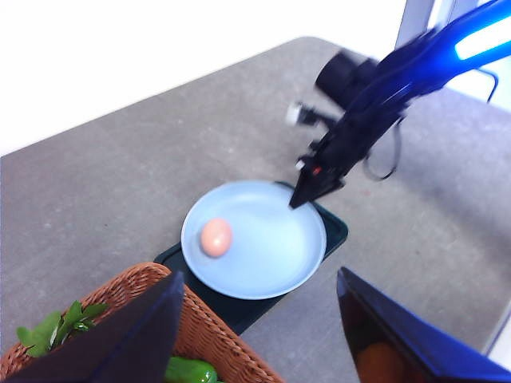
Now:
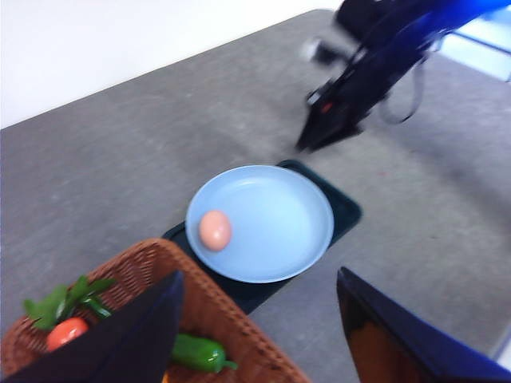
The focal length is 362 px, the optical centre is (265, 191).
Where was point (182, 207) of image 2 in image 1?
[173, 231]
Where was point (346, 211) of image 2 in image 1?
[334, 230]
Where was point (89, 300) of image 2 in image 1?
[82, 326]
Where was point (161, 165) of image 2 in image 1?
[153, 190]
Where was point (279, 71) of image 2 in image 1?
[265, 96]
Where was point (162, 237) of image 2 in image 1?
[154, 261]
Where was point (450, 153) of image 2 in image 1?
[431, 171]
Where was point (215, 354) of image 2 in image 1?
[207, 375]
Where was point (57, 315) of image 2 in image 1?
[50, 342]
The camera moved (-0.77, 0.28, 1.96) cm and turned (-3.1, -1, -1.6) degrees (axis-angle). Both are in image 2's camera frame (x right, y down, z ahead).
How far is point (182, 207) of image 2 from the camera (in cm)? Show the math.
Match in image 1: (173, 231)
Lens distortion: small
Corrected for the turn = (173, 231) rotated by (3.1, 1, 1.6) degrees = (179, 209)
Shift in x = 179 − 182 = -3 px, too small to triangulate
Depth by eye ≈ 56.1 cm
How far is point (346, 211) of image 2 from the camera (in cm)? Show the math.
Match in image 1: (334, 230)
Lens distortion: small
Corrected for the turn = (334, 230) rotated by (3.1, 1, 1.6) degrees = (339, 212)
Shift in x = 339 − 346 = -7 px, too small to triangulate
Depth by eye ≈ 55.9 cm
